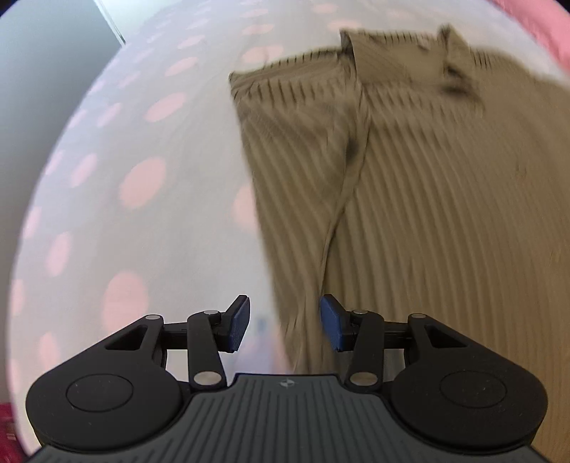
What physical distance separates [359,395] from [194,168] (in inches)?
10.61

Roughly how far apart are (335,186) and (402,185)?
0.193ft

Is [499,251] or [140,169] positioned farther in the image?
[140,169]

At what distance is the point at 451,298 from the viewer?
0.541ft

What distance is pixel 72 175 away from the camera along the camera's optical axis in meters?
0.34

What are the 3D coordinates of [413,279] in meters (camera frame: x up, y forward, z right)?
(-0.030, 0.174, 0.093)

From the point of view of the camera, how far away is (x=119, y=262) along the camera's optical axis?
0.787ft

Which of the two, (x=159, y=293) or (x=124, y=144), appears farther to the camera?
(x=124, y=144)

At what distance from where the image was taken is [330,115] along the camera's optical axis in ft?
0.80

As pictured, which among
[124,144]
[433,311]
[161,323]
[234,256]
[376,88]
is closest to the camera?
[161,323]

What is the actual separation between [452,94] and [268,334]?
13.77 inches

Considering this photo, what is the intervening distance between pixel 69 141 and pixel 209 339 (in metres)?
0.59

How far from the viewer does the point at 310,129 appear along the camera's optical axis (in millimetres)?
240

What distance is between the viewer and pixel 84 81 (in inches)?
47.07

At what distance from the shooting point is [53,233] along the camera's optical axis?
292mm

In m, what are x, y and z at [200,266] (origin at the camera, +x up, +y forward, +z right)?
(-0.025, 0.219, -0.071)

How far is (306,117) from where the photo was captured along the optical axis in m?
0.25
